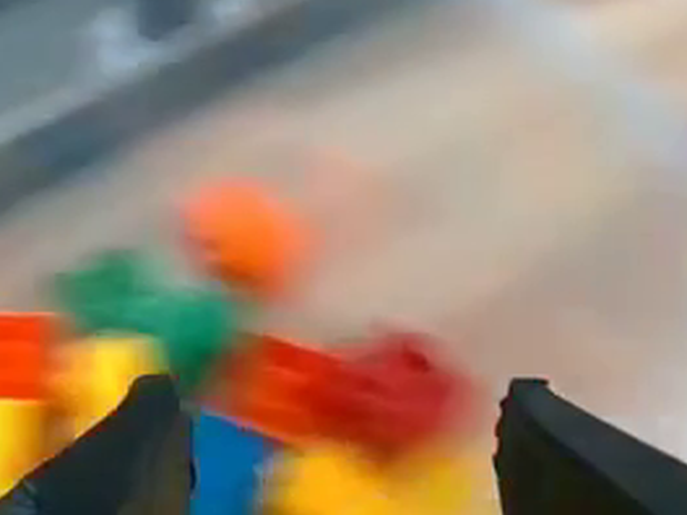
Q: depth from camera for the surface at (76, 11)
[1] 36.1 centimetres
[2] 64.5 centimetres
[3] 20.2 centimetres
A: 1
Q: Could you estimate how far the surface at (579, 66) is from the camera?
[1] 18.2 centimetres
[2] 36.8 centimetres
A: 2
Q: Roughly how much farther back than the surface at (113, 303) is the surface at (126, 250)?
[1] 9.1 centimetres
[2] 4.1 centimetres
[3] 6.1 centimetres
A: 2
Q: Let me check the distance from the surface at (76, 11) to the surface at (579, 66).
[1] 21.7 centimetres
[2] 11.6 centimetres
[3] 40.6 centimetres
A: 1
